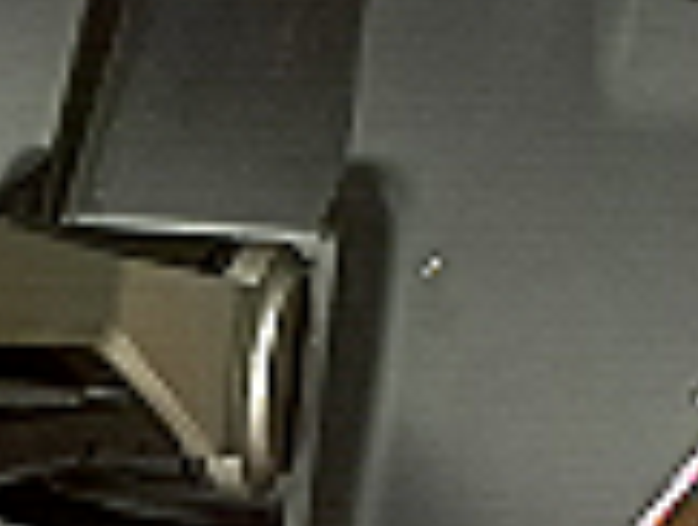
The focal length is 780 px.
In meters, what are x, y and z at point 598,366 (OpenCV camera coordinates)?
(0.116, 0.049, 0.378)

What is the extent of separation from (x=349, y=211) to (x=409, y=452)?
0.127 metres

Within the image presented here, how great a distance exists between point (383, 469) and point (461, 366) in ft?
0.205

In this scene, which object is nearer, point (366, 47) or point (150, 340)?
point (150, 340)

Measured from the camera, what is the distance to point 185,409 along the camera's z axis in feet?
0.927

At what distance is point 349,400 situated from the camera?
0.377m

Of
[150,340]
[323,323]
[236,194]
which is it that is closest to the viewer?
[150,340]

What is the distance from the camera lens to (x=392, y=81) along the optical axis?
16.90 inches

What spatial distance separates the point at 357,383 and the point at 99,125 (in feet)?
0.834

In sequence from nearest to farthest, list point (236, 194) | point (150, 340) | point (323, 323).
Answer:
point (150, 340) < point (323, 323) < point (236, 194)

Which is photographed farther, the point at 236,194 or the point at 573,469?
the point at 236,194

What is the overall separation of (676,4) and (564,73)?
63 millimetres

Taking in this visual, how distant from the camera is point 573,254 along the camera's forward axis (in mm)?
393

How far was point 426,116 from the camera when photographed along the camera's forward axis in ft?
1.383

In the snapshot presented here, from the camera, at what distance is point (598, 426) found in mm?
371

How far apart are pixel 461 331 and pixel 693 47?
0.183 metres

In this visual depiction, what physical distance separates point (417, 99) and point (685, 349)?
181mm

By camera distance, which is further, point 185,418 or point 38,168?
point 38,168

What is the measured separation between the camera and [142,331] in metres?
0.251

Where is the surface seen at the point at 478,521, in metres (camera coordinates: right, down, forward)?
(0.059, 0.120, 0.366)

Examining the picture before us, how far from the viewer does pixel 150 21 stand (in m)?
0.522

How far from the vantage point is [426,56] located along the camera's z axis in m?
0.430

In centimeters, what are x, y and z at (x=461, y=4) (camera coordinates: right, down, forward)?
(6.0, -14.2, 43.4)
